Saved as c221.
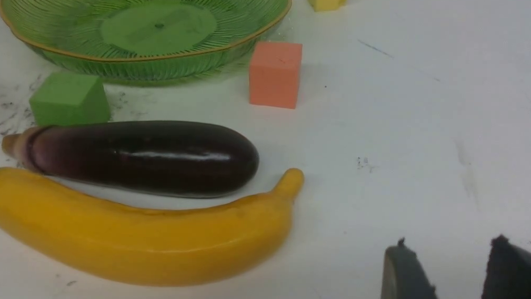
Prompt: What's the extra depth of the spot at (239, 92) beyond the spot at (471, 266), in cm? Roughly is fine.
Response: ~11 centimeters

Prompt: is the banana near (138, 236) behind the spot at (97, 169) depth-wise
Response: no

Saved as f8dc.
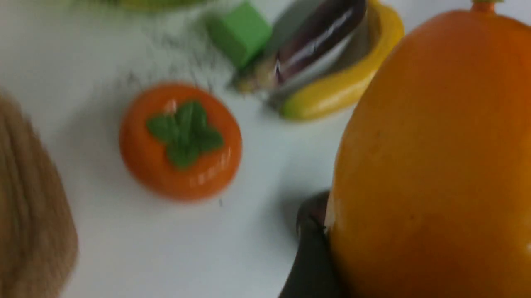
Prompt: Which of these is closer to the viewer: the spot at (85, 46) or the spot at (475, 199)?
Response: the spot at (475, 199)

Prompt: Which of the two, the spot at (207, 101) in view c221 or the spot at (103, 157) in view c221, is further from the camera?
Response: the spot at (207, 101) in view c221

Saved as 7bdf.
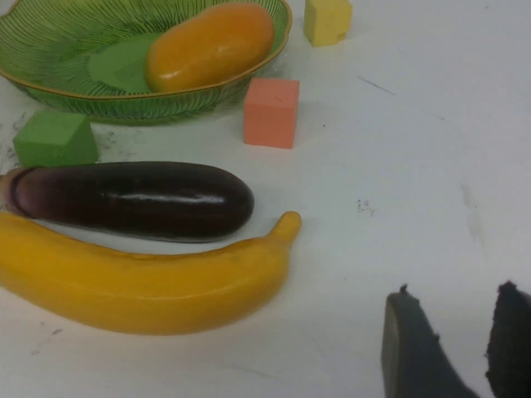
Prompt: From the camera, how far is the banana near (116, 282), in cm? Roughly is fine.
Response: ~23 centimeters

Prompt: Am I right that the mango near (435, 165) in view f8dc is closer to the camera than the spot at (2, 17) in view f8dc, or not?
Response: yes

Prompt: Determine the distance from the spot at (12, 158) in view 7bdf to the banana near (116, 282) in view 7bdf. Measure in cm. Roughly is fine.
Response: ~17 centimeters

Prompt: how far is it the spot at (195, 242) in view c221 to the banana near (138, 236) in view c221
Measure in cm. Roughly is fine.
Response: ~3 centimeters

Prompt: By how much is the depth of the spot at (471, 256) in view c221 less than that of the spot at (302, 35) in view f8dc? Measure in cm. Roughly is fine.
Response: 10 centimeters

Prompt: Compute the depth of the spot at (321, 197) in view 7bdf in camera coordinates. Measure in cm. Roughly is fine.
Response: ~32 centimeters

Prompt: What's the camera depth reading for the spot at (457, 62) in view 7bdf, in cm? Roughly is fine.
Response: ~45 centimeters

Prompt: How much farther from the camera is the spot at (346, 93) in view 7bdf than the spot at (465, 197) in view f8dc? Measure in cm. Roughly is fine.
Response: 35 centimeters

